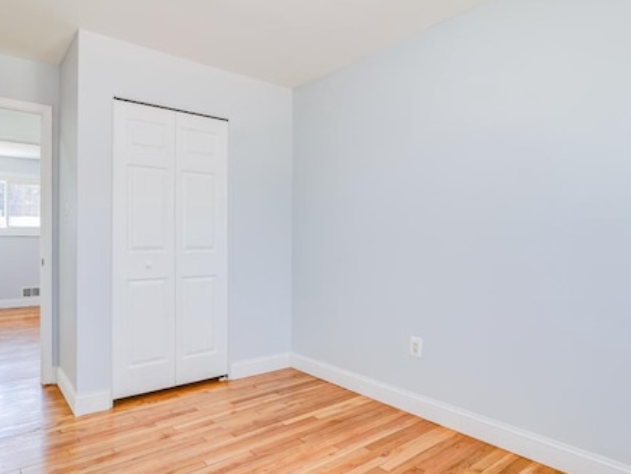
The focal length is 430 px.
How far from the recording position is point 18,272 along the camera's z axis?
6490 millimetres

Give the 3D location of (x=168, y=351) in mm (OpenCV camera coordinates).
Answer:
(-1079, 836, 3021)

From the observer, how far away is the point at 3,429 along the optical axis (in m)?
2.32

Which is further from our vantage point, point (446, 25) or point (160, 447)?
point (446, 25)

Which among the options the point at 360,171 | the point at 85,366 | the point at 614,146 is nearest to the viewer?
the point at 614,146

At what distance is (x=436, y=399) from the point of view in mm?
2678

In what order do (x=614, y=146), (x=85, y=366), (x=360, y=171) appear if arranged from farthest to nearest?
(x=360, y=171), (x=85, y=366), (x=614, y=146)

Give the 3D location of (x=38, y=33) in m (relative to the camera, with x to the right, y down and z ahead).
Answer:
(-1.77, -1.29, 2.62)

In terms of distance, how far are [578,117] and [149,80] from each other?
2.57 metres

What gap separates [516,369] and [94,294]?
8.33 ft

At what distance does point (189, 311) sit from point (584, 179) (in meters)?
2.57

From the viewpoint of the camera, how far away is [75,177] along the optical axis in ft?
8.71

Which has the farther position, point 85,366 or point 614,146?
point 85,366

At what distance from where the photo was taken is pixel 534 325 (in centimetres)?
228

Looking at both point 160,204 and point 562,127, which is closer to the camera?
point 562,127

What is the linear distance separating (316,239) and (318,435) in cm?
155

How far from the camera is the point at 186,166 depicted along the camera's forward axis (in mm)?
3110

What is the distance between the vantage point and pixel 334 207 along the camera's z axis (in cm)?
336

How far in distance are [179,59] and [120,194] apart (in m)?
1.07

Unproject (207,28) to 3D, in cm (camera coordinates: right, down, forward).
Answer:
(-68, -129, 263)

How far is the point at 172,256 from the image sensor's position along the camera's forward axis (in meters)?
3.05

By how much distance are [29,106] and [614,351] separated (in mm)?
3860

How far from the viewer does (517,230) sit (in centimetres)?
234
